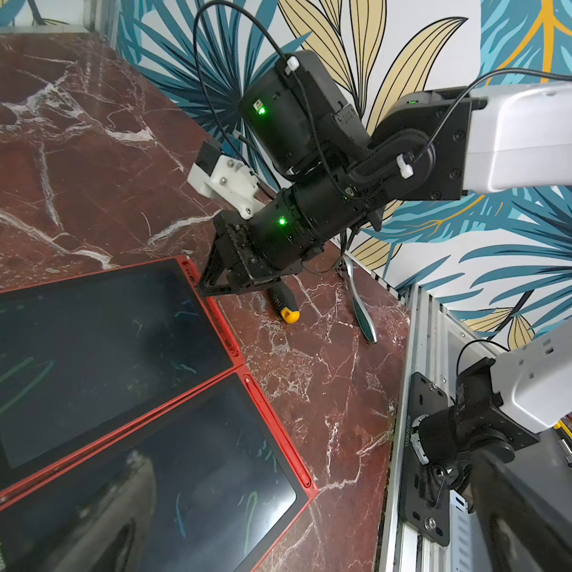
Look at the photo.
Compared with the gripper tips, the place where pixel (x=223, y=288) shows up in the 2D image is higher.
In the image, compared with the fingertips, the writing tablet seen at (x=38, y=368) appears higher.
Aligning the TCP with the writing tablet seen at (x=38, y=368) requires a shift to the left.
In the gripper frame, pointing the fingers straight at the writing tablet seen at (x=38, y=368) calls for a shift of 21.8 centimeters to the left and 8.3 centimeters down.
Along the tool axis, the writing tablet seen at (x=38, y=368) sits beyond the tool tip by 13.7 centimeters.
